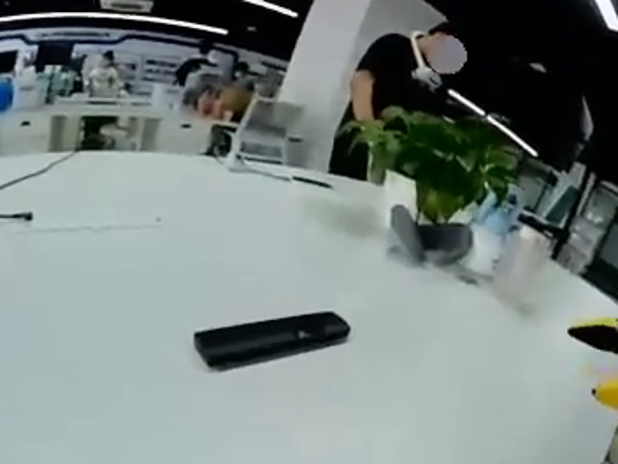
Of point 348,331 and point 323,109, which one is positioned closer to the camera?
point 348,331

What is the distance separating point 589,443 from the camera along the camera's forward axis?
271 mm

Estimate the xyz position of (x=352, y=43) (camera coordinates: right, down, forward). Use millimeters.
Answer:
(310, -1600, 2807)

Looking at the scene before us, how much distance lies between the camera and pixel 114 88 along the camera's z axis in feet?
13.825

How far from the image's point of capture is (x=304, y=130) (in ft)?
9.776

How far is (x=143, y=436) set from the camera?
0.614 feet

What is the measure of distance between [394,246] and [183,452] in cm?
58.1

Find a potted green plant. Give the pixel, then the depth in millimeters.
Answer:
(439, 185), 694 millimeters

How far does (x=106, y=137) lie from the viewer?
124.45 inches

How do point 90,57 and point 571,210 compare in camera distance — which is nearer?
point 571,210

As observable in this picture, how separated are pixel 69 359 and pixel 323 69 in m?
3.208

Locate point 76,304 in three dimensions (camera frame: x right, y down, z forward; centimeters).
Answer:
(-21.5, 5.3, 29.0)

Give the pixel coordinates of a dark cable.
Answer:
[27,215]

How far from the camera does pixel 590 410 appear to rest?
1.104ft

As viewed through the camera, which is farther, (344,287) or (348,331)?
(344,287)

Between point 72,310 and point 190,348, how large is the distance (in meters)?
0.121

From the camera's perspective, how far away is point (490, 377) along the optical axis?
13.99 inches

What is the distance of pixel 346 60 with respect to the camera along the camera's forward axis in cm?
282.6

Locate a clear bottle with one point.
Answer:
[517, 262]

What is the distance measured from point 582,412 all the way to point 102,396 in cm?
51.2

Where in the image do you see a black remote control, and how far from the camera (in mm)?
(271,341), 302 mm
